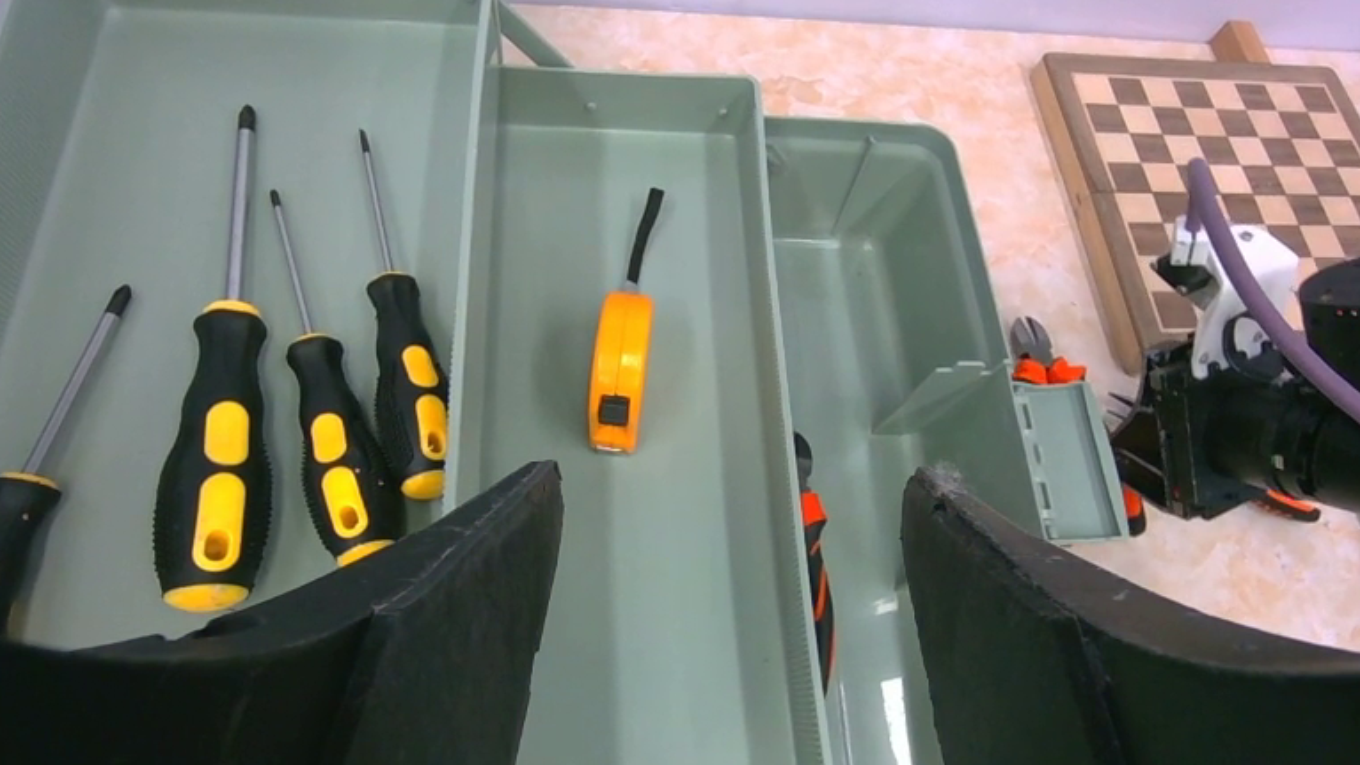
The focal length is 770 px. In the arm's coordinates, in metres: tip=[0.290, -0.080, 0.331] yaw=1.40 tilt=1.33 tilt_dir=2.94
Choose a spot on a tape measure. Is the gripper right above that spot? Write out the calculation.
Tape measure: pixel (620, 359)
Where the gripper would land: (658, 629)
Offset right in the image ≈ -0.023 m
Offset up in the image ≈ 0.094 m
Image right, in the arm's axes = (cos(yaw), sin(yaw)) = (cos(1.40), sin(1.40)) = (0.170, 0.985)
Image up, in the arm's axes = (-sin(yaw), cos(yaw)) = (-0.985, 0.170)
Move = offset right * image right + offset up * image up = -0.023 * (0.170, 0.985) + 0.094 * (-0.985, 0.170) = (-0.097, -0.007) m
Goal = tip + move = (0.290, -0.080) + (-0.097, -0.007) = (0.193, -0.087) m
Length of the move = sqrt((-0.097)^2 + (-0.007)^2) = 0.097 m
Lined up (within 0.02 m)? 0.097 >= 0.02, so no
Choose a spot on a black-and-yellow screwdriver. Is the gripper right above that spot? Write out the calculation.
Black-and-yellow screwdriver: pixel (354, 497)
Where the gripper would land: (658, 629)
Offset right in the image ≈ -0.099 m
Offset up in the image ≈ 0.022 m
Image right, in the arm's axes = (cos(yaw), sin(yaw)) = (cos(1.40), sin(1.40)) = (0.170, 0.985)
Image up, in the arm's axes = (-sin(yaw), cos(yaw)) = (-0.985, 0.170)
Move = offset right * image right + offset up * image up = -0.099 * (0.170, 0.985) + 0.022 * (-0.985, 0.170) = (-0.038, -0.094) m
Goal = tip + move = (0.290, -0.080) + (-0.038, -0.094) = (0.252, -0.174) m
Length of the move = sqrt((-0.038)^2 + (-0.094)^2) = 0.101 m
Lined up (within 0.02 m)? 0.101 >= 0.02, so no
